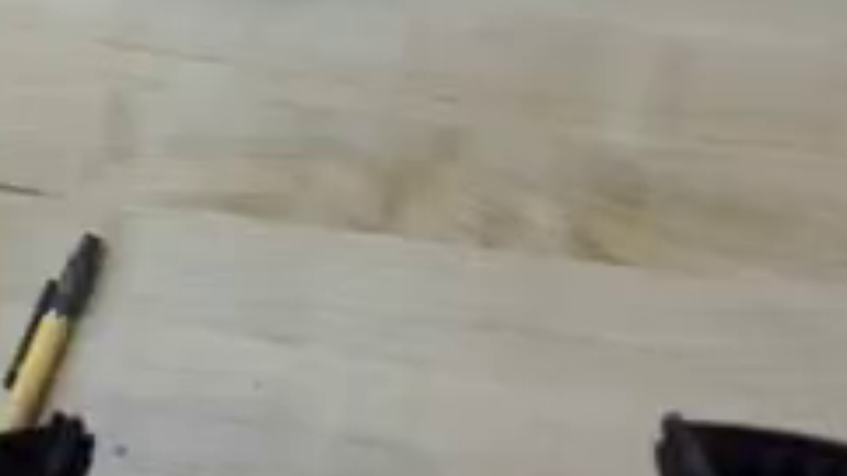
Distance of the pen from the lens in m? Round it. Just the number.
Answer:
0.47
